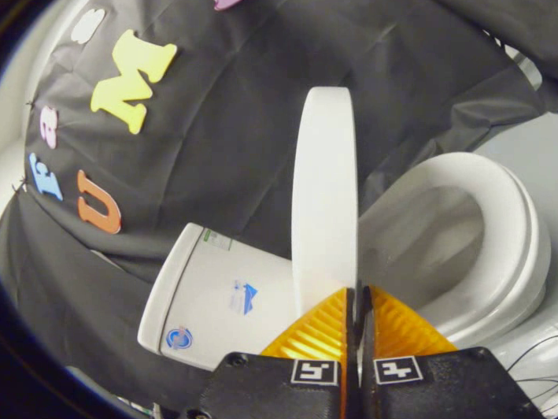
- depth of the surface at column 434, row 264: 0.424 m
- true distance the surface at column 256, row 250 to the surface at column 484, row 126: 0.987 m
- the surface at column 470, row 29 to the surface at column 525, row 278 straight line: 0.908 m
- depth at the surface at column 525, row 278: 0.163 m
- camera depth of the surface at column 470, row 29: 0.442 m
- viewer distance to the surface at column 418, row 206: 0.389 m
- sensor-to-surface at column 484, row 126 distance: 0.708 m
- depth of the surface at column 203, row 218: 1.126 m
